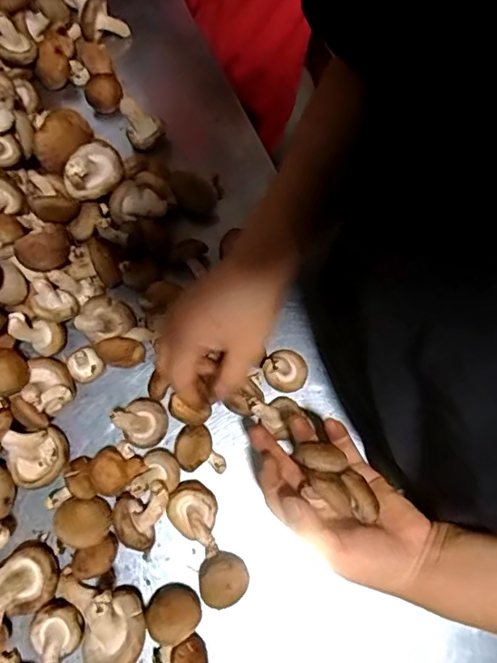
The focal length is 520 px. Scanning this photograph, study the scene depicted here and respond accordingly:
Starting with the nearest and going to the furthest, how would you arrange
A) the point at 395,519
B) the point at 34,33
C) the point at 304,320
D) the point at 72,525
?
the point at 395,519 → the point at 72,525 → the point at 304,320 → the point at 34,33

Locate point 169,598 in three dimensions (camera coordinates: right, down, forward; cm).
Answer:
(-6.2, 20.7, 41.0)

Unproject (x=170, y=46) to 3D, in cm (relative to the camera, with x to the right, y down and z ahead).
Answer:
(-8.8, -32.2, 58.2)

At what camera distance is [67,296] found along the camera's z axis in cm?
47.2

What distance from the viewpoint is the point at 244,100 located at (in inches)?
27.82

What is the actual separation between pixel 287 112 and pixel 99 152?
42.8 cm

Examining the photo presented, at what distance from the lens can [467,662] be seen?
42.0 cm

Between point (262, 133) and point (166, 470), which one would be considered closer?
point (166, 470)

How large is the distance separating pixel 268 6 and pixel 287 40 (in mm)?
68

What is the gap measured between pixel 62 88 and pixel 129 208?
0.654ft

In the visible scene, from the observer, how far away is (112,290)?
0.491 meters

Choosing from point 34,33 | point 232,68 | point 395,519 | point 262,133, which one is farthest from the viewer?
point 262,133

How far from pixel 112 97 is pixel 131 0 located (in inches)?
5.55

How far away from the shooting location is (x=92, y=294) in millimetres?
489

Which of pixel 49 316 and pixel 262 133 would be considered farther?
pixel 262 133

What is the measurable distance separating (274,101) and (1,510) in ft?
2.053

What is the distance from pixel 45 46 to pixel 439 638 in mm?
664

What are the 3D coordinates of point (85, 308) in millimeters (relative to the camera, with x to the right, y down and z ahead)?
(-146, -21, 468)

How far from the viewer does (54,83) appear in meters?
0.572

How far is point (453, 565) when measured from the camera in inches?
13.24

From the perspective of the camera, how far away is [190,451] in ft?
1.446

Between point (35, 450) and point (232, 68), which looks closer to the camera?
point (35, 450)

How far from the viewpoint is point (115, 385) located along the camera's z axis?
0.479m
